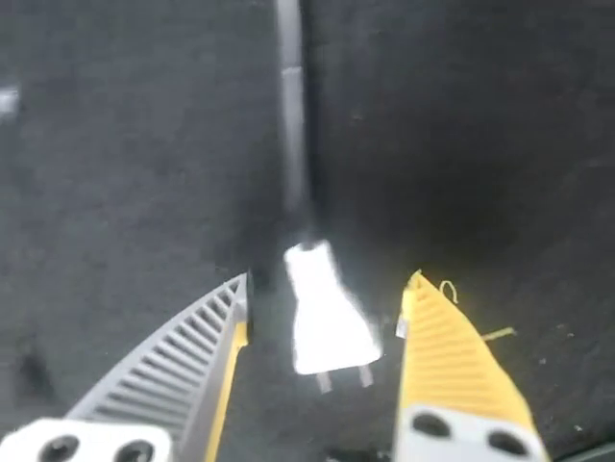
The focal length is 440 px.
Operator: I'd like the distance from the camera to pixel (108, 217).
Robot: about 125 millimetres
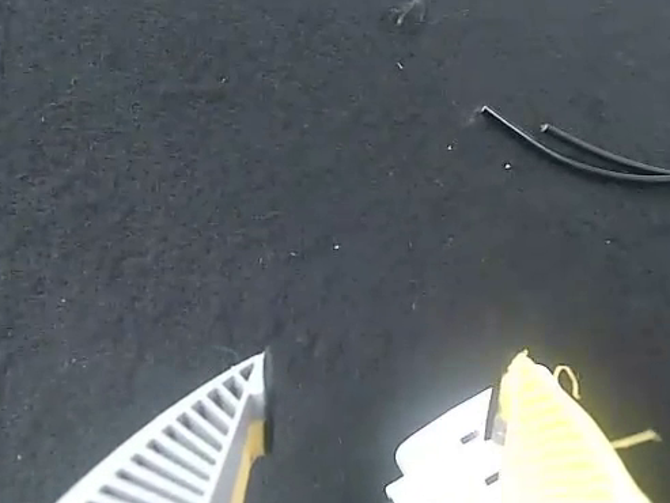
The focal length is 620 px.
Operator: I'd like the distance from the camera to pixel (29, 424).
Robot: about 178 millimetres
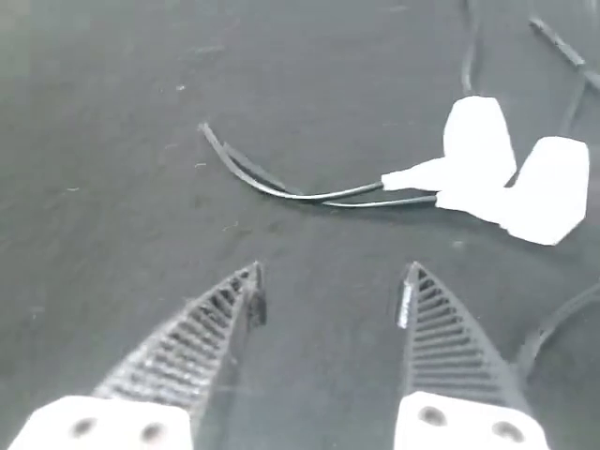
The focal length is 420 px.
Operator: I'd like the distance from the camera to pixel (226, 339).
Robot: about 98 millimetres
